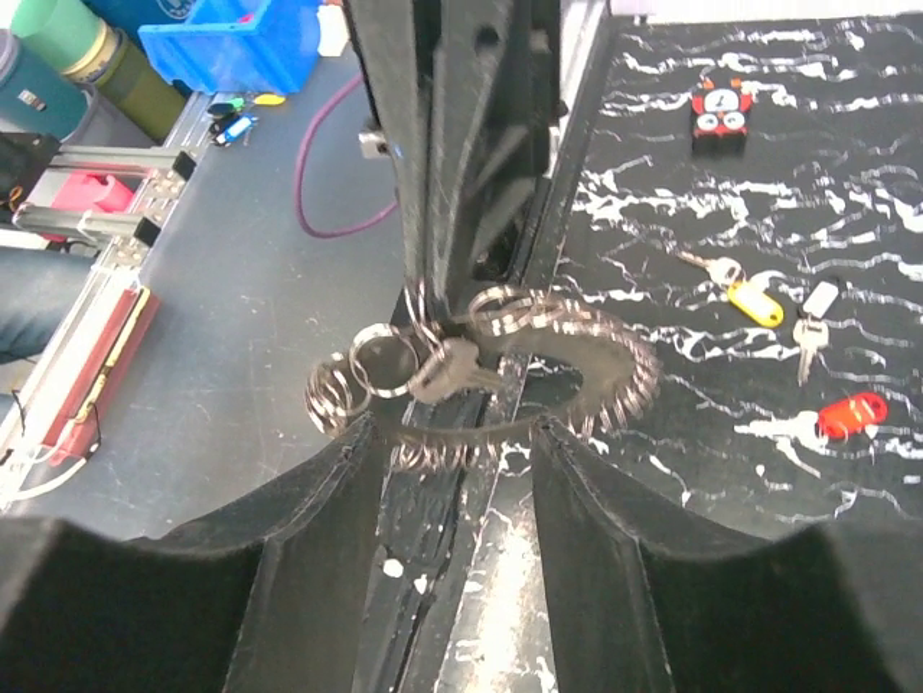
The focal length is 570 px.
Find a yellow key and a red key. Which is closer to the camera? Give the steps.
Yellow key: pixel (747, 296), depth ≈ 47.2 cm
Red key: pixel (847, 417), depth ≈ 41.4 cm
Comparison: 41.4 < 47.2
Closer to the camera: red key
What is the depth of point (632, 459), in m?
0.452
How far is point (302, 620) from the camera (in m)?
0.076
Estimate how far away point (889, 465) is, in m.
0.398
